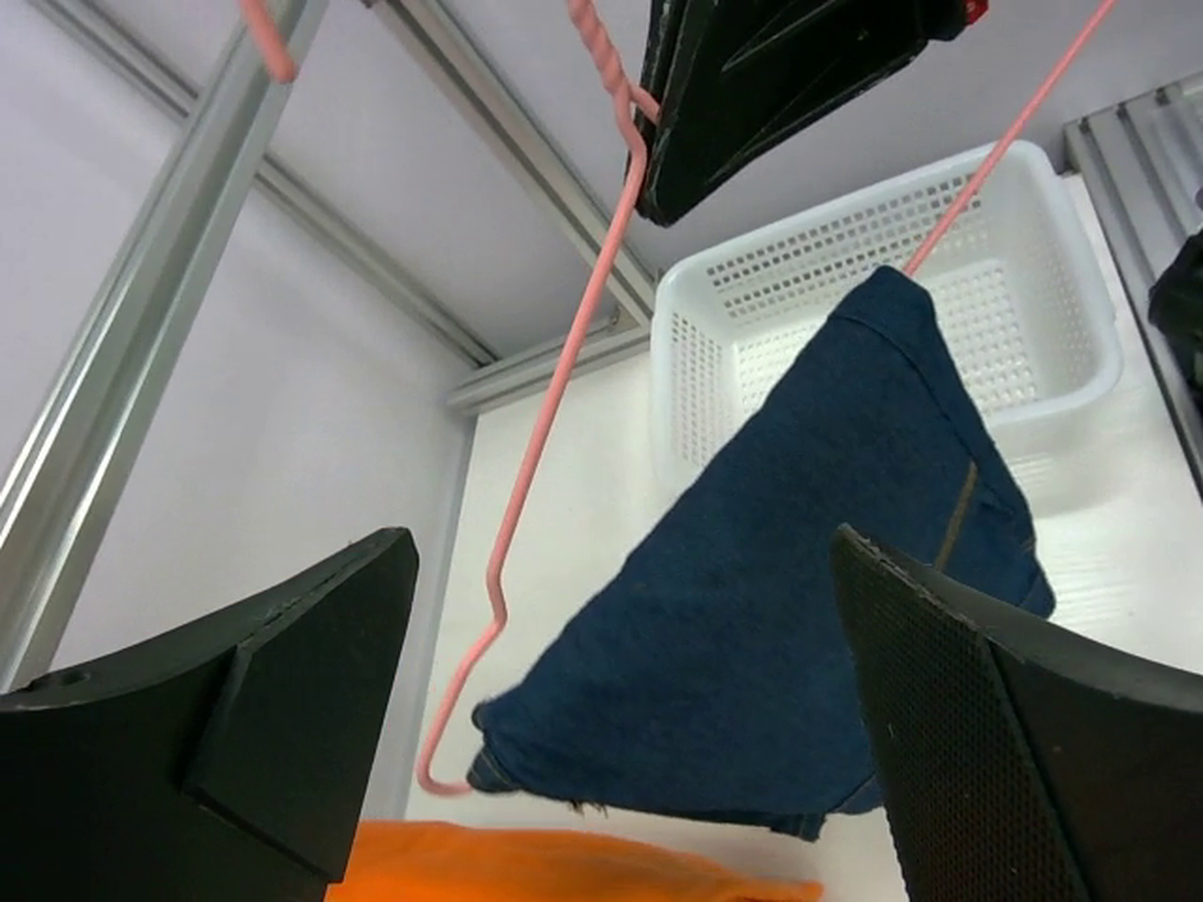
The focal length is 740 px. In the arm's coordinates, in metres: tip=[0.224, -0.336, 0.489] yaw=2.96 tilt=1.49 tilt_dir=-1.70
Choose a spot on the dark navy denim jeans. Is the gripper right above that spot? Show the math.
Dark navy denim jeans: at (696, 696)
Where the gripper would land: (1010, 829)
Gap right in the picture ~ -0.047 m
Gap up in the picture ~ 0.009 m
Picture right, in the arm's axes = (cos(yaw), sin(yaw)) = (cos(2.96), sin(2.96)) = (-0.984, 0.181)
Picture up, in the arm's axes = (-sin(yaw), cos(yaw)) = (-0.181, -0.984)
Move = gap right * picture right + gap up * picture up = -0.047 * (-0.984, 0.181) + 0.009 * (-0.181, -0.984) = (0.045, -0.017) m
New position = tip + move = (0.224, -0.336) + (0.045, -0.017) = (0.269, -0.353) m
Length of the move = sqrt(0.045**2 + (-0.017)**2) = 0.048 m
Lined up (within 0.02 m)? 0.048 >= 0.02, so no
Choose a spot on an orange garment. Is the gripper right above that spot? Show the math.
Orange garment: at (403, 863)
Where the gripper would land: (1010, 829)
Gap right in the picture ~ -0.251 m
Gap up in the picture ~ -0.032 m
Picture right, in the arm's axes = (cos(yaw), sin(yaw)) = (cos(2.96), sin(2.96)) = (-0.984, 0.181)
Picture up, in the arm's axes = (-sin(yaw), cos(yaw)) = (-0.181, -0.984)
Move = gap right * picture right + gap up * picture up = -0.251 * (-0.984, 0.181) + (-0.032) * (-0.181, -0.984) = (0.253, -0.014) m
New position = tip + move = (0.224, -0.336) + (0.253, -0.014) = (0.477, -0.350) m
Length of the move = sqrt(0.253**2 + (-0.014)**2) = 0.253 m
Lined up (within 0.02 m)? 0.253 >= 0.02, so no
